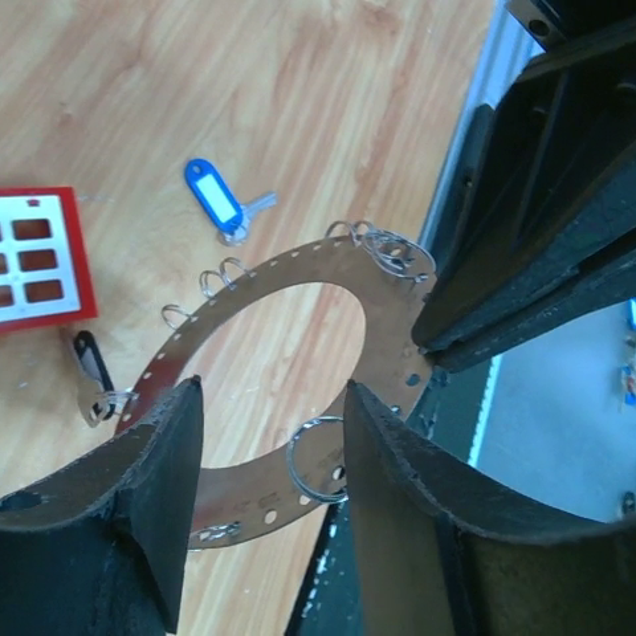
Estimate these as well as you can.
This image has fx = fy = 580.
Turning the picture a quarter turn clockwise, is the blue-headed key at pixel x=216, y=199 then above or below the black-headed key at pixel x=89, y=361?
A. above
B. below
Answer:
B. below
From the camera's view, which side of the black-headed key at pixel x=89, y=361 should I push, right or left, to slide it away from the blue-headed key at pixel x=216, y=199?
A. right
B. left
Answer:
A. right
